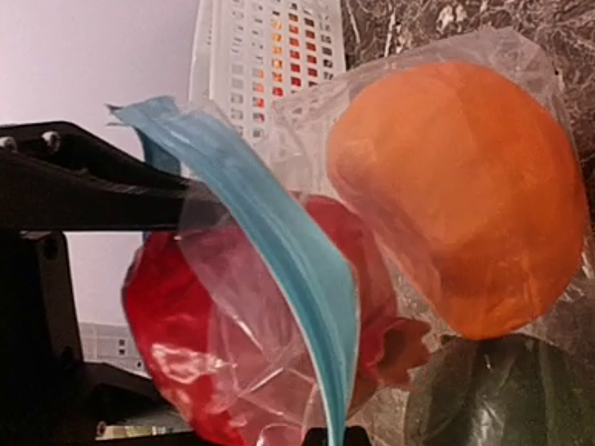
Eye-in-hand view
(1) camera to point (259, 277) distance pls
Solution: Somewhere near 10.4 cm.
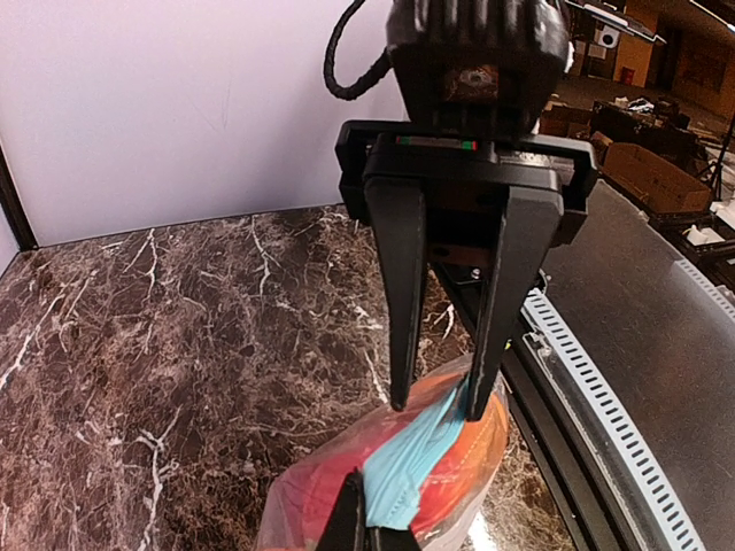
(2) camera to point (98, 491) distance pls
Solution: Somewhere near 26.1 cm.
